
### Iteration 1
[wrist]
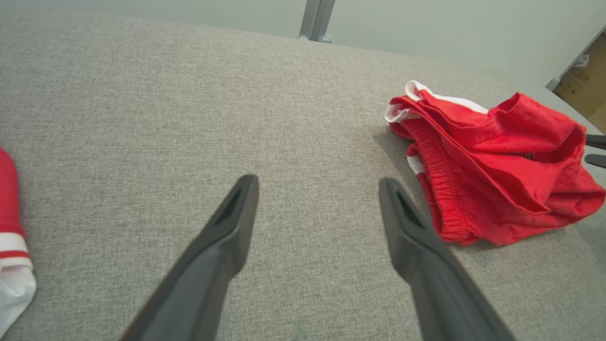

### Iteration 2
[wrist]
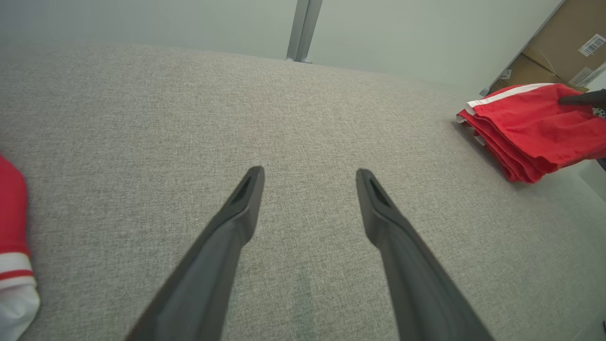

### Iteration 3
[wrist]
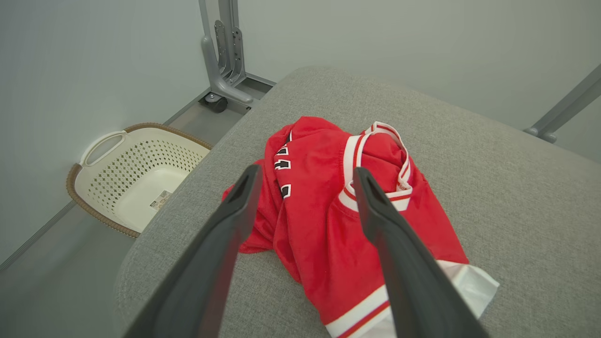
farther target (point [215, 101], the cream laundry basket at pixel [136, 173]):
point [215, 101]
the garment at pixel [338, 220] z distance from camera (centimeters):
17.8
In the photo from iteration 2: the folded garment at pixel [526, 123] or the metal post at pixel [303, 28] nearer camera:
folded garment
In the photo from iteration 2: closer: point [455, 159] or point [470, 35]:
point [455, 159]
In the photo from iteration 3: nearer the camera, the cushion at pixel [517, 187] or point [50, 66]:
cushion at pixel [517, 187]
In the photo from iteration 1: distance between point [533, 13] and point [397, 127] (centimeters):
82.4
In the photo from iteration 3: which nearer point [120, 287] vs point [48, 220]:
point [120, 287]
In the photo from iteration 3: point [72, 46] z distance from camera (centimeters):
35.1
